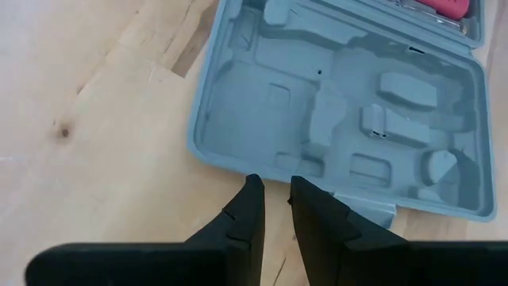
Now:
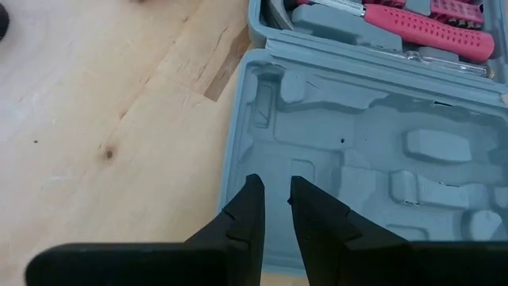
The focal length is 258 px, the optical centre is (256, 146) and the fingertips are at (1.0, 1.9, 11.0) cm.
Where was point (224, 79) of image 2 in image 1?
[193, 54]
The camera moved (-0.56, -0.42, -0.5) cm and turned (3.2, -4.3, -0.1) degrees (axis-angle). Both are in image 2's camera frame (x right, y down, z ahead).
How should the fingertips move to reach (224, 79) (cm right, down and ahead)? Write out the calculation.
Same point in image 1: (193, 54)
Lens distortion: small
Corrected for the turn = (193, 54) rotated by (-3.2, 4.3, 0.1) degrees = (214, 71)
Disparity in x = 214 - 224 = -10 px
Pixels from centre = 214 - 256 = -42 px
Depth = (focal length * move right - pixels from centre * move ahead) / disparity = (258 * (-0.56) - (-42) * (-0.5)) / (-10) = (-144.48 - 21) / (-10) = -165.48 / (-10) = 16.5 cm
Right of the camera = (x - centre x) * depth / focal length = (224 - 256) * 16.5 / 258 = -2.0 cm
Down from the camera = (y - centre y) * depth / focal length = (79 - 146) * 16.5 / 258 = -4.3 cm
Offset = (right, down, depth) - fingertips = (-2.0, -4.3, 16.5) - (1.0, 1.9, 11.0) = (-3.0, -6.2, 5.5) cm
Would closing now pinch that exact spot? no
